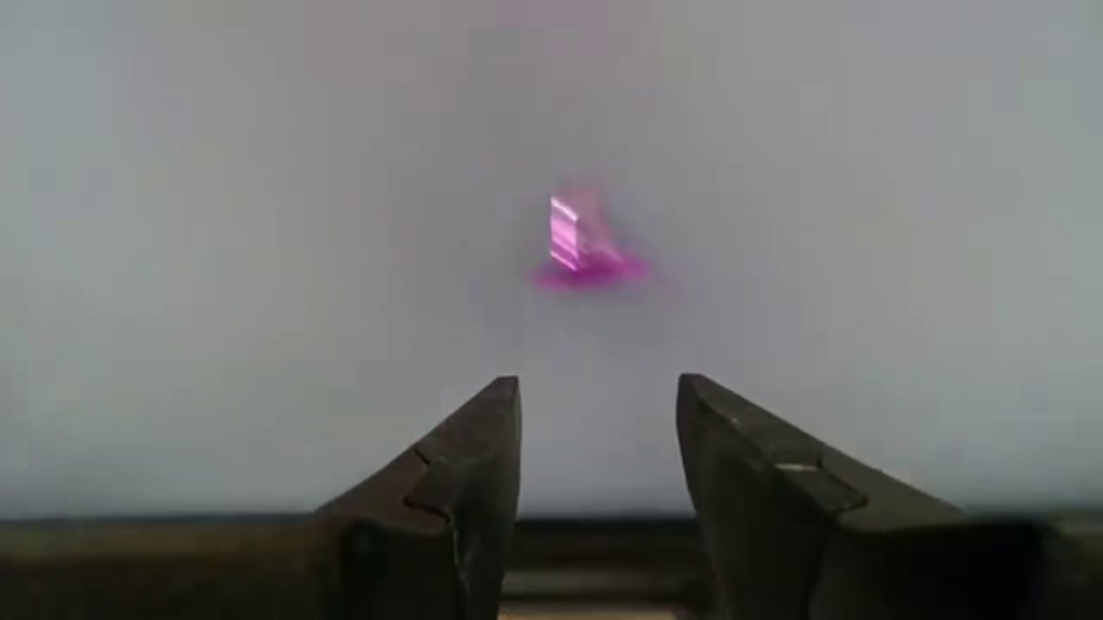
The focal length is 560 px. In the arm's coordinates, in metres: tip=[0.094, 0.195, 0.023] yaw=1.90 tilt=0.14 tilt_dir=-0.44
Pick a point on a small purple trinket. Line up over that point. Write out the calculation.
Small purple trinket: at (588, 266)
Where the gripper would land: (603, 335)
Error right in the image: about -0.004 m
Error up in the image: about 0.018 m
Image right, in the arm's axes = (cos(yaw), sin(yaw)) = (cos(1.90), sin(1.90)) = (-0.323, 0.946)
Image up, in the arm's axes = (-sin(yaw), cos(yaw)) = (-0.946, -0.323)
Move = error right * image right + error up * image up = -0.004 * (-0.323, 0.946) + 0.018 * (-0.946, -0.323) = (-0.016, -0.010) m
New position = tip + move = (0.094, 0.195) + (-0.016, -0.010) = (0.078, 0.185) m
Distance to move = sqrt((-0.016)^2 + (-0.010)^2) = 0.019 m
Lined up to begin with (within 0.02 m)? 0.019 < 0.02, so yes
